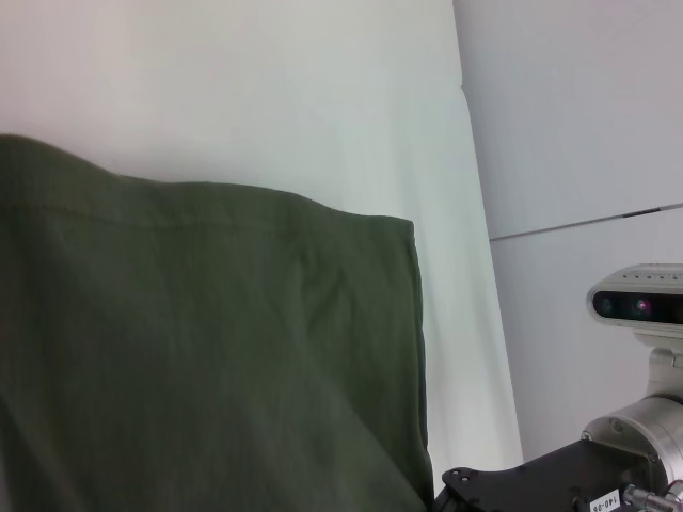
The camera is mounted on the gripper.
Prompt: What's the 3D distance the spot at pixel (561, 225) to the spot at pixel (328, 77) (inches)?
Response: Just about 18.9 in.

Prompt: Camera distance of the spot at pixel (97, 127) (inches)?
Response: Depth: 9.3 in.

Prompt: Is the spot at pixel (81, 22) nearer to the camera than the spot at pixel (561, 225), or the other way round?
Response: Pretty sure it's the spot at pixel (81, 22).

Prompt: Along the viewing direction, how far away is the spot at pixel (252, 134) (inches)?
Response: Around 13.1 in.

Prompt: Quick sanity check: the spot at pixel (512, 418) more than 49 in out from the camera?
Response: nope

